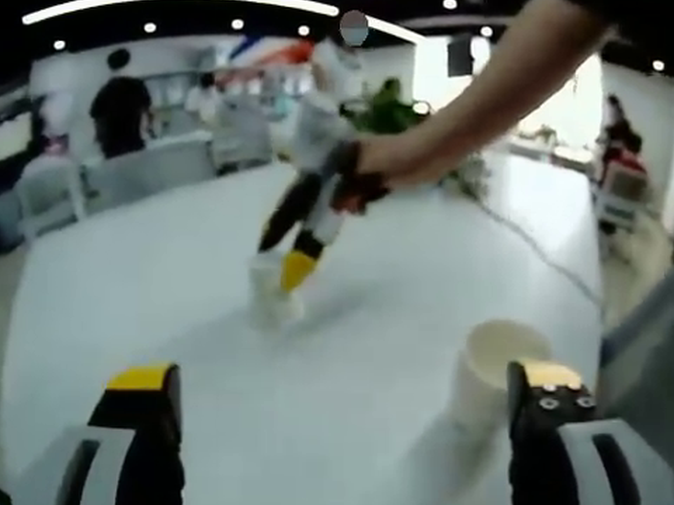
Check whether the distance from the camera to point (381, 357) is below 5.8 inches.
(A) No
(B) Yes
A
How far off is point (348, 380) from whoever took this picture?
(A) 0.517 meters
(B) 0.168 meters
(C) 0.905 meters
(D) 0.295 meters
D
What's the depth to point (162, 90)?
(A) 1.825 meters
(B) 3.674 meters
B
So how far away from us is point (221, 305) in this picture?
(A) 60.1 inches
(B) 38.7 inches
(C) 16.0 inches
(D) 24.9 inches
C
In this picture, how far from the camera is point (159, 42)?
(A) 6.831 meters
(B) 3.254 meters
B
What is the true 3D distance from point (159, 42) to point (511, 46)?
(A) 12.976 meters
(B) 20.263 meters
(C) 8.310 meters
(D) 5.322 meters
D
